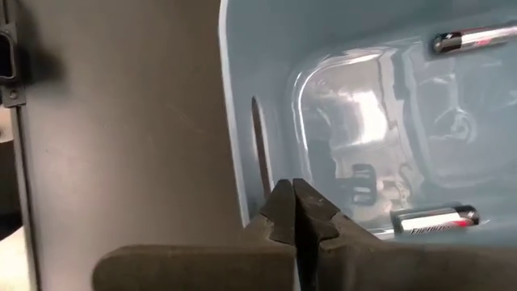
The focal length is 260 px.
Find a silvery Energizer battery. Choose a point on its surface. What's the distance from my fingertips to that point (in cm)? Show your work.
Where the fingertips would meet: at (286, 191), depth ≈ 10.9 cm
Silvery Energizer battery: at (414, 221), depth ≈ 19.0 cm
Forward = object depth − fingertip depth = 19.0 − 10.9 = 8.1 cm
Right of the fingertips ≈ 10.2 cm
Down from the fingertips ≈ 3.6 cm
Distance = √(forward² + right² + down²) = √(8.1² + 10.2² + 3.6²) = 13.5 cm
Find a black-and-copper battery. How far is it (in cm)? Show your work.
Pixel: (460, 40)
Edge pixels: (473, 29), (476, 48)
Size in the image = √((476 − 473)² + (48 − 29)²) = 19 px
Physical size ≈ 1.4 cm
Distance = focal length × physical size / size in the image = 260 × 1.4 / 19 = 19.2 cm
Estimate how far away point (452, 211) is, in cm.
18.7
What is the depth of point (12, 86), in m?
0.264
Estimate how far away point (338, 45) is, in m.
0.199
